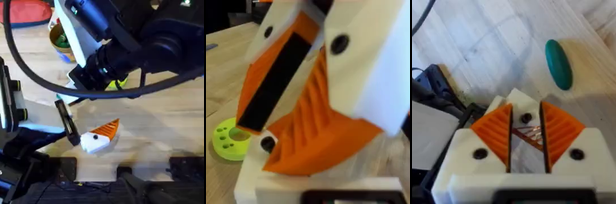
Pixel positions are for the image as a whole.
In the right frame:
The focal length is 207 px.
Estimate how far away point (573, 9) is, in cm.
36.0
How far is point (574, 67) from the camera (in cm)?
36.0
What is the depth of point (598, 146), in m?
0.15
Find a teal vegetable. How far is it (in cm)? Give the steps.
Location: (557, 64)
Edges: (550, 40), (567, 90)
Size in pixels = sqrt((567 - 550)**2 + (90 - 40)**2) = 53 px
Actual size ~ 9.0 cm
Depth = focal length * actual size / size in pixels = 207 * 9.0 / 53 = 35.2 cm
